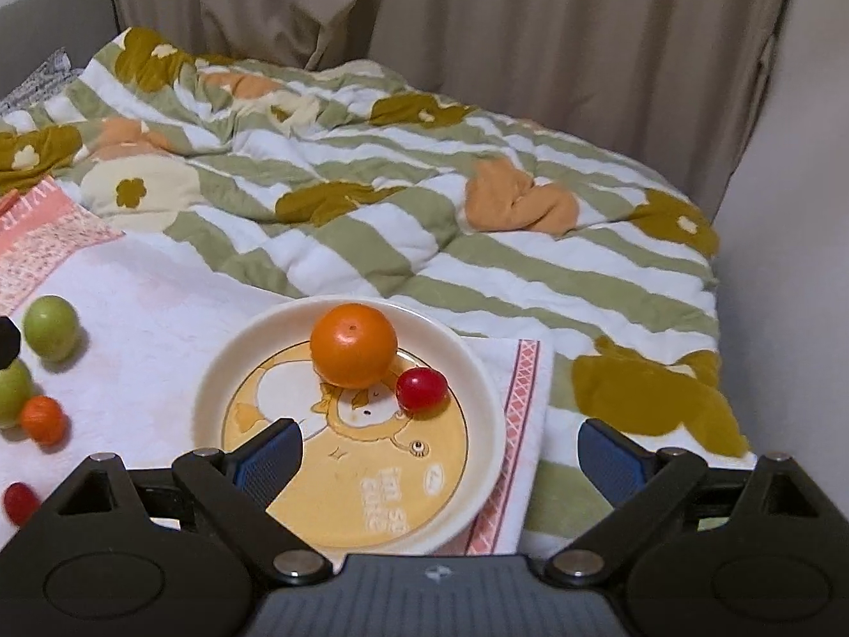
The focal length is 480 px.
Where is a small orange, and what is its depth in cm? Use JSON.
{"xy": [353, 344], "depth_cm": 30.7}
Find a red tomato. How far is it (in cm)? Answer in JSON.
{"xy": [421, 390], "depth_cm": 31.8}
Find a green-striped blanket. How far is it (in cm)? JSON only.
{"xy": [346, 179], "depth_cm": 87.3}
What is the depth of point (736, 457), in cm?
42.2
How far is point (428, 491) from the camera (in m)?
0.285
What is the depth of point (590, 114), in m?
1.241
